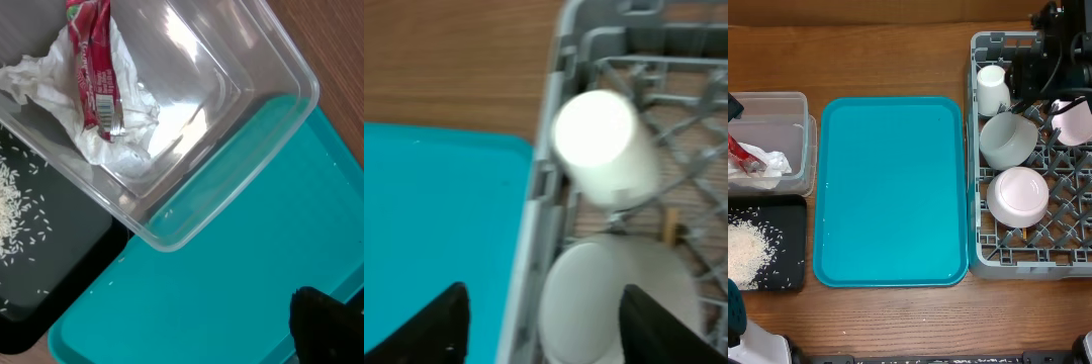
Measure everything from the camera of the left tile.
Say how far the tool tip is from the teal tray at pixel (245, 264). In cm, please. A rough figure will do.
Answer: 35 cm
